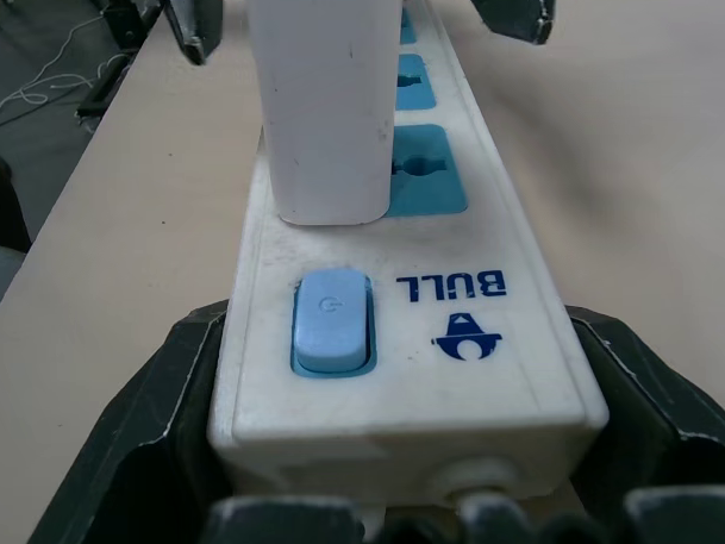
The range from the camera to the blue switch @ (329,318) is 7 centimeters.
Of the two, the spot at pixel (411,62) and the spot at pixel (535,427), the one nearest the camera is the spot at pixel (535,427).
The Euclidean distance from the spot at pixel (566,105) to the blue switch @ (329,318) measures 16 centimeters.
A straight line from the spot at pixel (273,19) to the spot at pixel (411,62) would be 8 centimeters long.
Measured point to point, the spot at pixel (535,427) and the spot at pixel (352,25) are 6 centimeters apart.
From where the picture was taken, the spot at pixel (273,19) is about 6 centimeters away.
